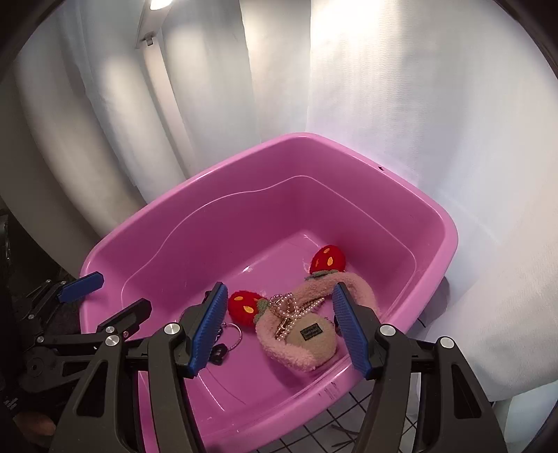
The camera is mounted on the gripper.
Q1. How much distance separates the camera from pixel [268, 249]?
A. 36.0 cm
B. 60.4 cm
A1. A. 36.0 cm

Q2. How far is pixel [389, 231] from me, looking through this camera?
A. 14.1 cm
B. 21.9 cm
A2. B. 21.9 cm

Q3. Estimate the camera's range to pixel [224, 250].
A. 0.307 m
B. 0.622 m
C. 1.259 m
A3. A. 0.307 m

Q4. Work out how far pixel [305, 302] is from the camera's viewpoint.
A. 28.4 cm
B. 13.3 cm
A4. A. 28.4 cm

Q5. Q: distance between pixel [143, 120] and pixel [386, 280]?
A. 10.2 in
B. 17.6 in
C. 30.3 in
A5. B. 17.6 in

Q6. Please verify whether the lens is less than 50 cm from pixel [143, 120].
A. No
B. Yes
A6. B. Yes

